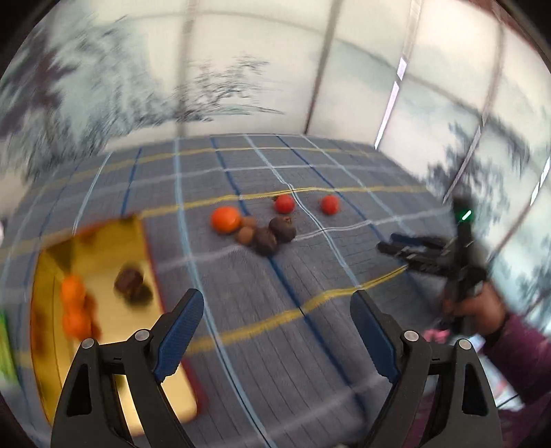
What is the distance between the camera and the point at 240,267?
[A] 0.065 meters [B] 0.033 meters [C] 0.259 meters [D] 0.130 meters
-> [C] 0.259 meters
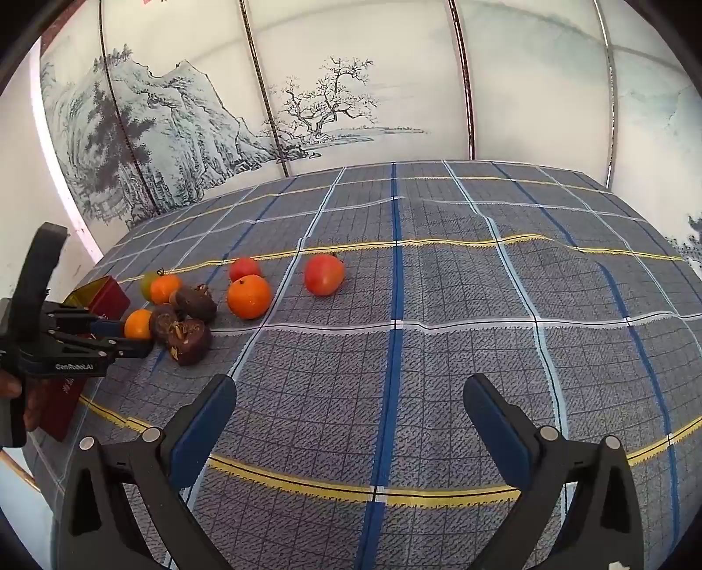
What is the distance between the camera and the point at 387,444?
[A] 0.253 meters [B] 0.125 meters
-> [B] 0.125 meters
